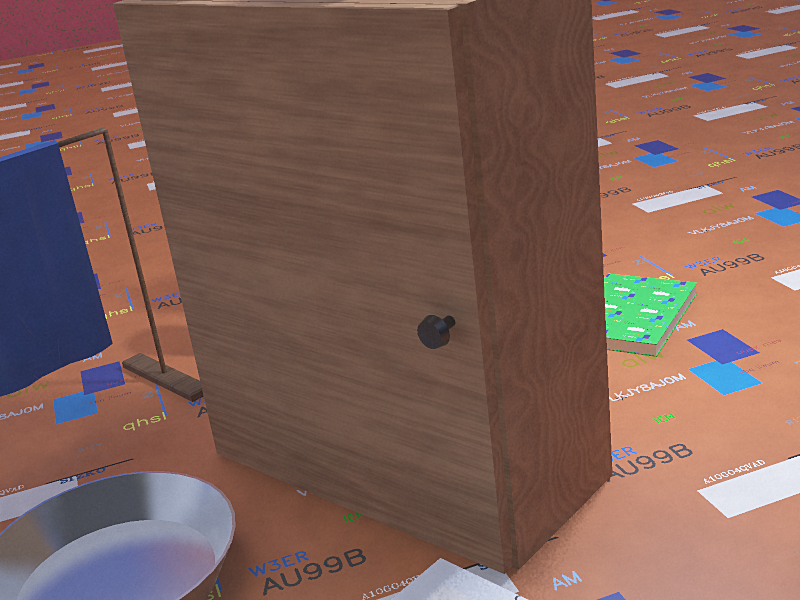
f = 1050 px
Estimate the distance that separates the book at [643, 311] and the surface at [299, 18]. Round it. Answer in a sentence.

Measured in 3D, the distance from the book at [643, 311] to the surface at [299, 18] is 68 centimetres.

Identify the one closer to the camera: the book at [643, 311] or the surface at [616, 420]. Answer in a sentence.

When the book at [643, 311] and the surface at [616, 420] are compared by distance to the camera, the closer is the surface at [616, 420].

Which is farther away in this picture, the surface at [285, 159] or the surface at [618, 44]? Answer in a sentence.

Between the surface at [285, 159] and the surface at [618, 44], the object deeper in the scene is the surface at [618, 44].

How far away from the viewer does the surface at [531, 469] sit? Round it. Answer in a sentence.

Relative to the camera, the surface at [531, 469] sits at a depth of 92 centimetres.

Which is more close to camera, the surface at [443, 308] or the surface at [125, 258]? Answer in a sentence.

In the depth comparison of the surface at [443, 308] and the surface at [125, 258], the closer one is the surface at [443, 308].

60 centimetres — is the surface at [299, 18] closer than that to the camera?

No.

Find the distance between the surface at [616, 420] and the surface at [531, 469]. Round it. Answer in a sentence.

The direct distance between the surface at [616, 420] and the surface at [531, 469] works out to 25 centimetres.

